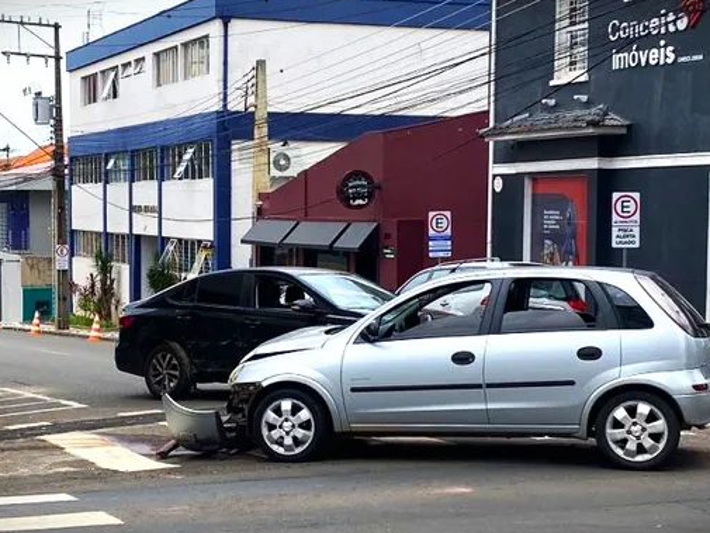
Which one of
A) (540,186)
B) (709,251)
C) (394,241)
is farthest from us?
(394,241)

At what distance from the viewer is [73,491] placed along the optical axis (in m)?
9.80

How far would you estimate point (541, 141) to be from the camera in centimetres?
2405

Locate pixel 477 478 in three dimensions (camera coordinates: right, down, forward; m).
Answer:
(0.96, 1.67, 9.76)

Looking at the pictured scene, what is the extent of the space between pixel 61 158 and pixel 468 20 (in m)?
15.3

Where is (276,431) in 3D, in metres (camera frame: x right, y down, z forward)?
(-0.68, 1.42, 10.72)

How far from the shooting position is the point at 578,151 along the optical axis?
907 inches

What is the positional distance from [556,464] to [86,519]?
3.97 m

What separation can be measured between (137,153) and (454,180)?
19.3 meters

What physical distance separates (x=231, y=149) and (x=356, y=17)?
6.59m

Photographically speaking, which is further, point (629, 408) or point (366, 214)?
point (366, 214)

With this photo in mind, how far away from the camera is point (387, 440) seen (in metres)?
11.9

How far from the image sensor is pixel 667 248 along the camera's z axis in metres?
21.7

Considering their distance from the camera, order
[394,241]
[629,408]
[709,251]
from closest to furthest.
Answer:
[629,408]
[709,251]
[394,241]

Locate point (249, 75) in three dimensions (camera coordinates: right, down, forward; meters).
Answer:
(-3.44, -6.24, 40.50)

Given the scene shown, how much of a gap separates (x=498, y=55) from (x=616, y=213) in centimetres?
774

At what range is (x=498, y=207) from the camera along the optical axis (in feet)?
84.4

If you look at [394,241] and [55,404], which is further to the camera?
[394,241]

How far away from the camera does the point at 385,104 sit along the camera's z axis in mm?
42769

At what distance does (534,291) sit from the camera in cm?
1026

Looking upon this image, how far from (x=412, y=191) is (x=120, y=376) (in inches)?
550

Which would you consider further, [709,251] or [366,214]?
[366,214]

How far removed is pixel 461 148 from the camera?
32.3 metres
